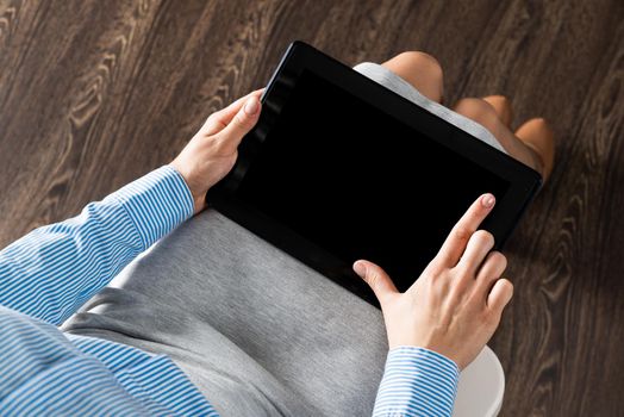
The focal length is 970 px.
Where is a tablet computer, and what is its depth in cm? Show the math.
Position in the image: (362, 173)
Edges: (241, 149), (524, 209)
Size in pixels = sqrt((524 - 241)**2 + (209 - 149)**2) = 289 px
True size ~ 26.7 cm
Distance = focal length * true size / size in pixels = 970 * 26.7 / 289 = 89.6 cm
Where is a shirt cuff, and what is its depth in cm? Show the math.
Position in the image: (156, 203)
Edges: (133, 223), (183, 179)
Size in pixels = sqrt((183 - 133)**2 + (223 - 179)**2) = 67 px
True size ~ 6.1 cm
Distance = focal length * true size / size in pixels = 970 * 6.1 / 67 = 88.3 cm
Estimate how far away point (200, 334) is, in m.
0.862
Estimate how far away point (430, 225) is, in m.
0.887
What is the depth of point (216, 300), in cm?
89.8
